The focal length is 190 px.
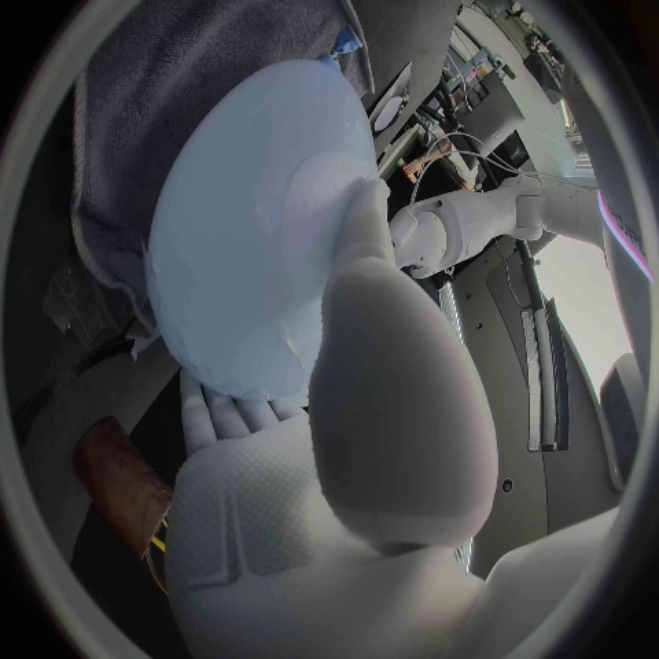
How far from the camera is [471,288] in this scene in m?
1.996

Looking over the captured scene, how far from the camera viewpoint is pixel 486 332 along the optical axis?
59.59 inches
